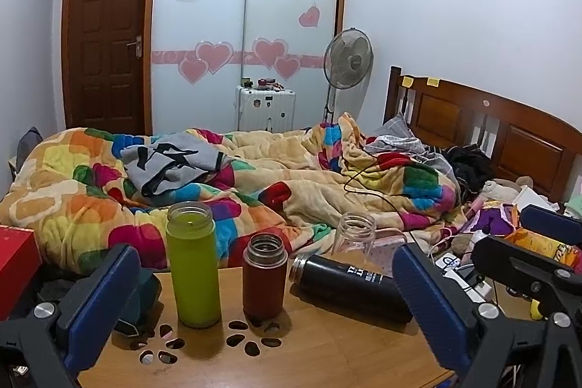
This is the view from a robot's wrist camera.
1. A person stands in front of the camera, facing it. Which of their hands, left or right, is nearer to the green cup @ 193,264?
right
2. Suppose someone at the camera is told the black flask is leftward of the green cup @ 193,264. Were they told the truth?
no
